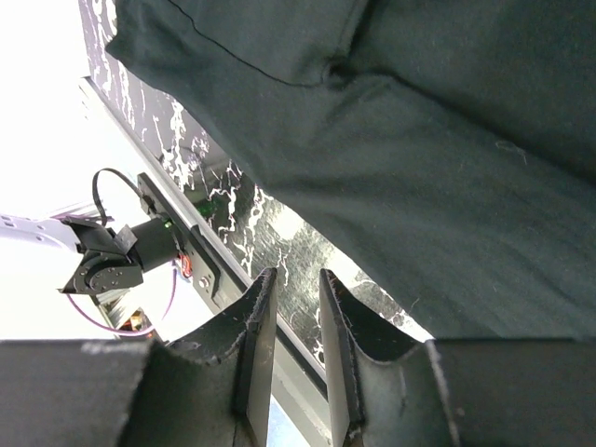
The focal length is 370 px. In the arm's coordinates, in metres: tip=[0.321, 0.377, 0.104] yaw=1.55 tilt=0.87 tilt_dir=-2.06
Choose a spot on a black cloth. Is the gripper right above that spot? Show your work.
Black cloth: pixel (423, 128)
Spot straight below the gripper: (415, 206)
Error right in the picture ≈ 0.000 m
Error up in the picture ≈ 0.044 m
Picture right, in the arm's axes = (cos(yaw), sin(yaw)) = (cos(1.55), sin(1.55)) = (0.021, 1.000)
Picture up, in the arm's axes = (-sin(yaw), cos(yaw)) = (-1.000, 0.021)
Move = error right · picture right + error up · picture up = 0.000 · (0.021, 1.000) + 0.044 · (-1.000, 0.021) = (-0.044, 0.001) m
New position = tip + move = (0.321, 0.377) + (-0.044, 0.001) = (0.277, 0.378) m
Distance to move = √((-0.044)² + 0.001²) = 0.044 m
Lined up (within 0.02 m)? 0.044 ≥ 0.02, so no
